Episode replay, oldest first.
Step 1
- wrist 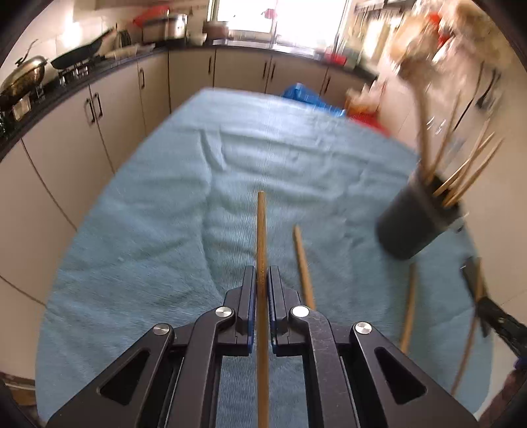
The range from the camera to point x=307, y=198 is 10 in.
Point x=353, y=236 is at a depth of 9 in.
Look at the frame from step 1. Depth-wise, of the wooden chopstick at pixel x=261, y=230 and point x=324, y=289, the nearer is the wooden chopstick at pixel x=261, y=230.
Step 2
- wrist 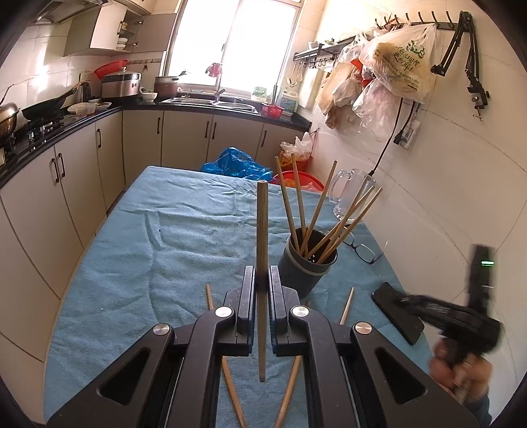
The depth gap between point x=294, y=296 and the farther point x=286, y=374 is 5 in.
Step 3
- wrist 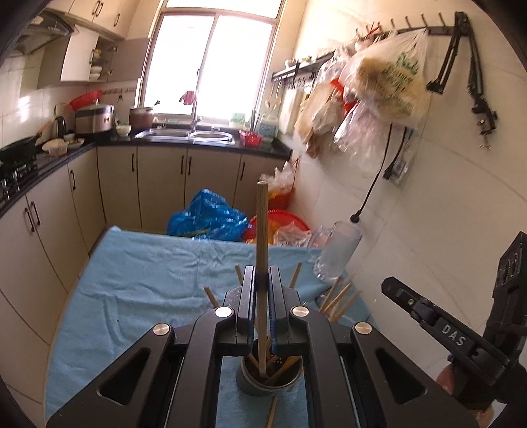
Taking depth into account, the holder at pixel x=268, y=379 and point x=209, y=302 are 8 in apart.
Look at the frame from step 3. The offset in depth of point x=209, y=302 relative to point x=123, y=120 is -39 in.
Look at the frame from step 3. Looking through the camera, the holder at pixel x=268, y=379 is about 8 in away.
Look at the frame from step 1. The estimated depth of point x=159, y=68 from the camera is 36 in.
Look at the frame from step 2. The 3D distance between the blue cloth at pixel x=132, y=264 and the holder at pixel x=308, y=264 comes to 11 in.
